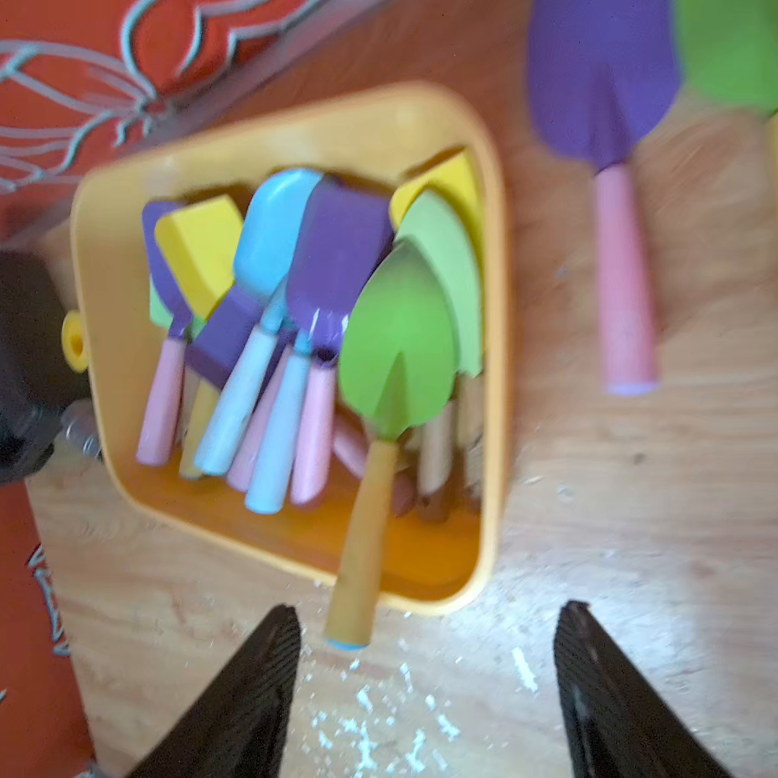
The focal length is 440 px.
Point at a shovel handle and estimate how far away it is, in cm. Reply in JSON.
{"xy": [625, 301], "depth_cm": 20.2}
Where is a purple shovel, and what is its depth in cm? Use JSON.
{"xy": [604, 71], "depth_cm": 21.4}
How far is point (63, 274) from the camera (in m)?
0.502
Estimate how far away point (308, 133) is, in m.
0.249
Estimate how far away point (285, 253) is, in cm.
28.6
